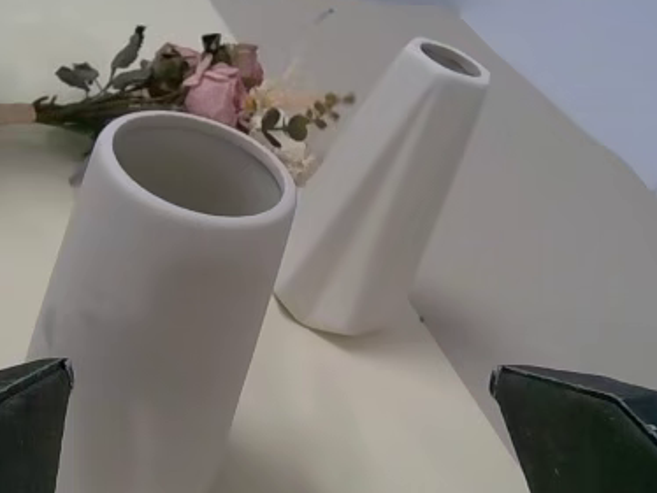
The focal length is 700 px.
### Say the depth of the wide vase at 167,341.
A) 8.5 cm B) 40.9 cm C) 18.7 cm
C

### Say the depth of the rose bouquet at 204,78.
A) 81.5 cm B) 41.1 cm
B

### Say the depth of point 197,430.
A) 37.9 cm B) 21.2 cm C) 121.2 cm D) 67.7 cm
B

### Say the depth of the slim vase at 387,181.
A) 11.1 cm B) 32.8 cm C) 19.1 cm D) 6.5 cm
B

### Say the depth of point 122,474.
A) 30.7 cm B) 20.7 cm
B

